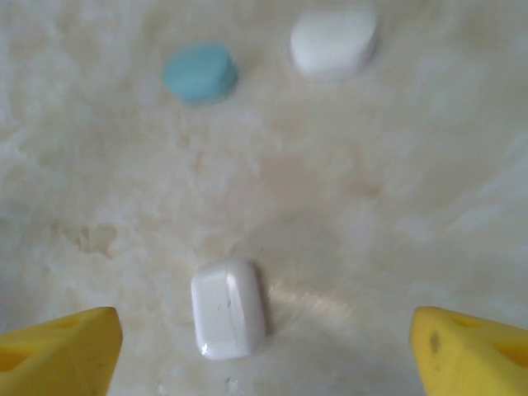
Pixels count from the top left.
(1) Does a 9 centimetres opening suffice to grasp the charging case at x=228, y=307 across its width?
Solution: Yes
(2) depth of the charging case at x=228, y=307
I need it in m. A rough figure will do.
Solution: 0.20 metres
